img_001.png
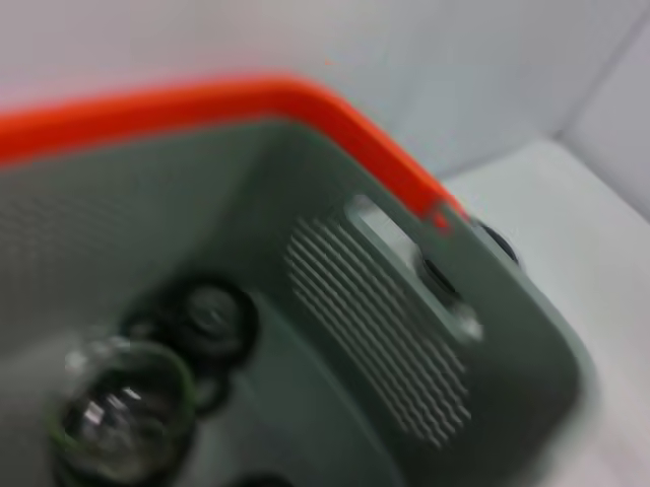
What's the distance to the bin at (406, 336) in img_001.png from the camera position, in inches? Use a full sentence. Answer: In camera coordinates, the bin at (406, 336) in img_001.png has a depth of 15.8 inches.
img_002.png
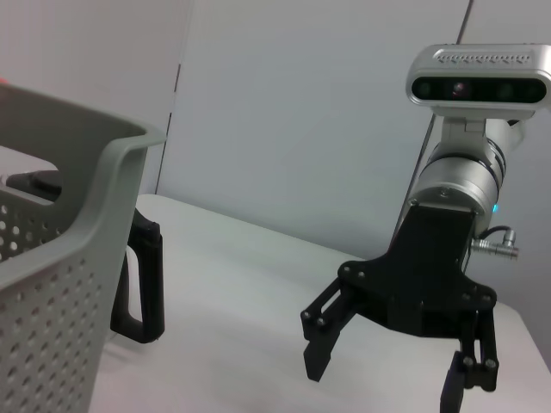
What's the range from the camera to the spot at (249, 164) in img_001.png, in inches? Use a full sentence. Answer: The spot at (249, 164) in img_001.png is at a depth of 16.7 inches.
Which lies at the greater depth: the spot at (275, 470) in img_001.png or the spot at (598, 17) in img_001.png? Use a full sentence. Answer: As for the spot at (275, 470) in img_001.png and the spot at (598, 17) in img_001.png, the farther away is the spot at (598, 17) in img_001.png.
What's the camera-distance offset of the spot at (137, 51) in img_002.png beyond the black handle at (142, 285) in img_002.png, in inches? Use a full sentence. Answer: Relative to the black handle at (142, 285) in img_002.png, the spot at (137, 51) in img_002.png is further back by 11.6 inches.
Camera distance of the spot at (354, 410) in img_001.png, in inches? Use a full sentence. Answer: Relative to the camera, the spot at (354, 410) in img_001.png sits at a depth of 18.2 inches.
